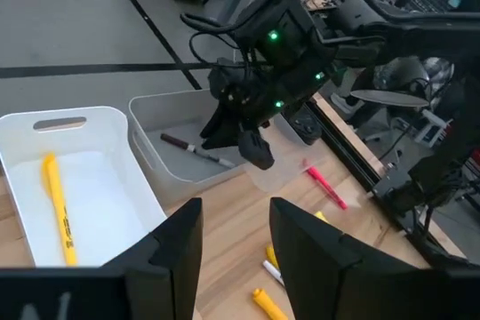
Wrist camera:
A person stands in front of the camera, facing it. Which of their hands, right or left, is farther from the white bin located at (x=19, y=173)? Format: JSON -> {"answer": "left"}
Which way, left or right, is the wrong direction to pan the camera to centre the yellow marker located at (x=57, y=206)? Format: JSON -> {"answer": "right"}
